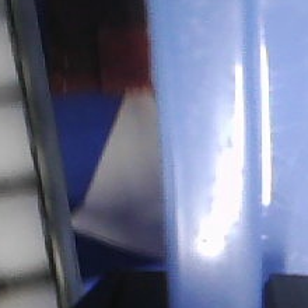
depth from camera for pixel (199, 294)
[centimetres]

9.2 centimetres

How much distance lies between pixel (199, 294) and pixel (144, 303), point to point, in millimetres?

13 millimetres

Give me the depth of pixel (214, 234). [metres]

0.091 metres

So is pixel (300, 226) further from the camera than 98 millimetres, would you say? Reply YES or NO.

YES

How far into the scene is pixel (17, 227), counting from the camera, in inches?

10.6 inches

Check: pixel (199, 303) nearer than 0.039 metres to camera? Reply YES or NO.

NO

